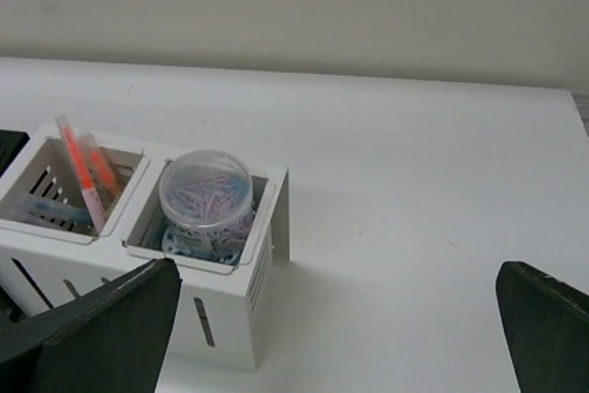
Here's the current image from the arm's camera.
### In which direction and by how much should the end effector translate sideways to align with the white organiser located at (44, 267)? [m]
For the white organiser located at (44, 267): 0.187m left.

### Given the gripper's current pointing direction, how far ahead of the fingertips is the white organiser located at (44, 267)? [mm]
Close to 109mm.

